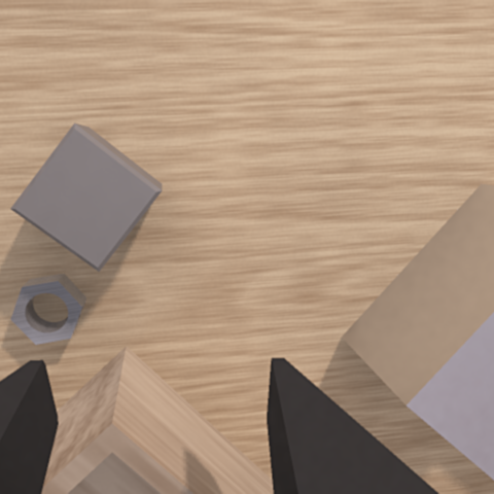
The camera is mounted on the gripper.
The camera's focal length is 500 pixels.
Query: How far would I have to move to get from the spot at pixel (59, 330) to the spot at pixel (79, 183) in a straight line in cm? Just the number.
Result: 4.4
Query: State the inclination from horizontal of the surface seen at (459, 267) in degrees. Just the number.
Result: 90
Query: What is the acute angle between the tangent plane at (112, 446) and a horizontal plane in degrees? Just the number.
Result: 0
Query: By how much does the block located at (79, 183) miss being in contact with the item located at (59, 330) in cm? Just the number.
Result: 1.2
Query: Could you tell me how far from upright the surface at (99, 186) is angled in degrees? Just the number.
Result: 90
